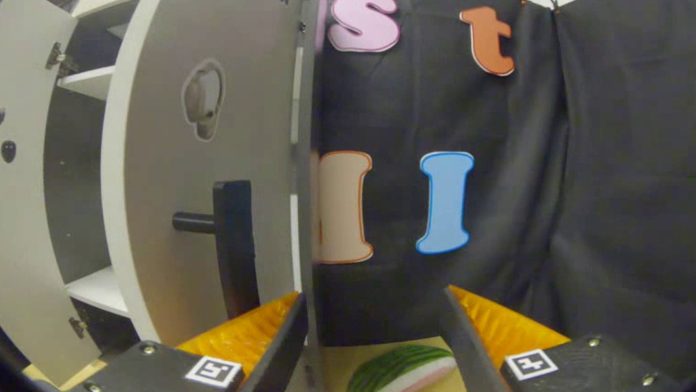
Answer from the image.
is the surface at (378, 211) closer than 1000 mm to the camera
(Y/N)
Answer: Y.
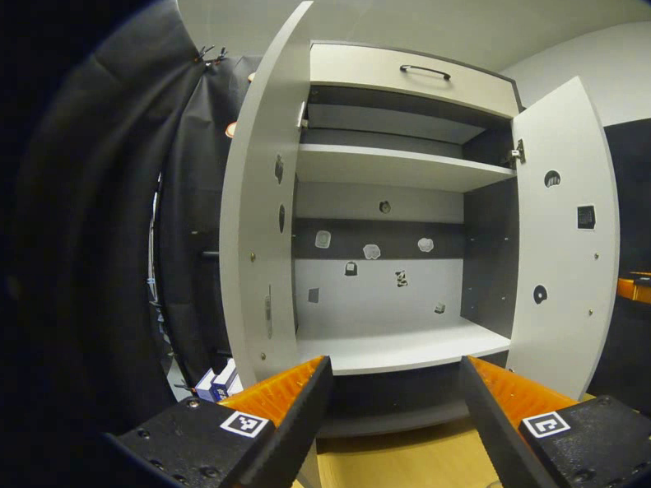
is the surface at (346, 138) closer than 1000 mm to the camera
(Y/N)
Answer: Y.
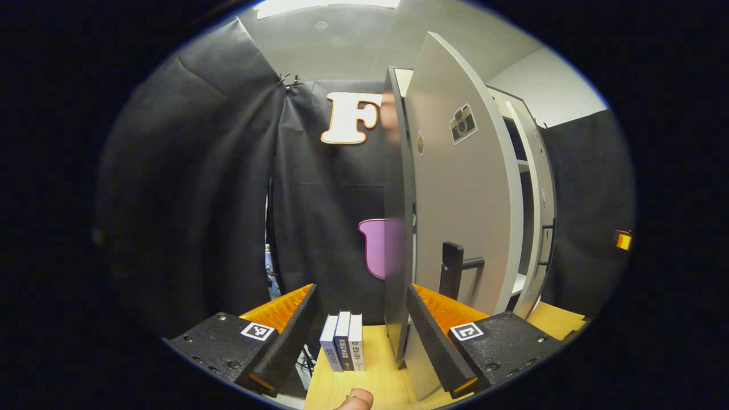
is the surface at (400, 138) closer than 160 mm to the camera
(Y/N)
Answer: N.
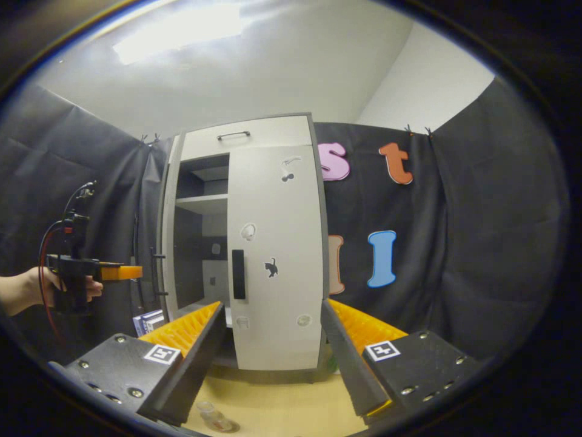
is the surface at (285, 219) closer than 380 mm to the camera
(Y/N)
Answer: N.
